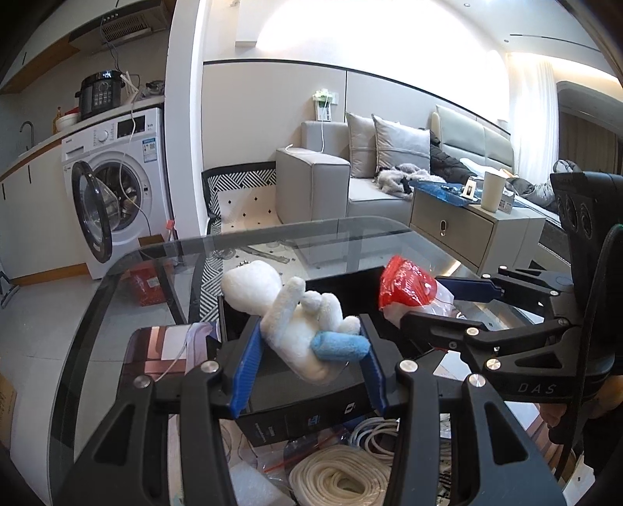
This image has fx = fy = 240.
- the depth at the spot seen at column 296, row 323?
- 11.3 cm
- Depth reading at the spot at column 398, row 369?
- 7.5 cm
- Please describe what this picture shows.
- The picture shows black gripper jaws with blue inner pads holding a white plush-like object over an open black box on a glass table, in a room with a kitchen counter, a grey sofa and a bed.
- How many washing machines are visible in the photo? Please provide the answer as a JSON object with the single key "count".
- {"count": 1}
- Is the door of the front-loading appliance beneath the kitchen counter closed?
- No, it is open.
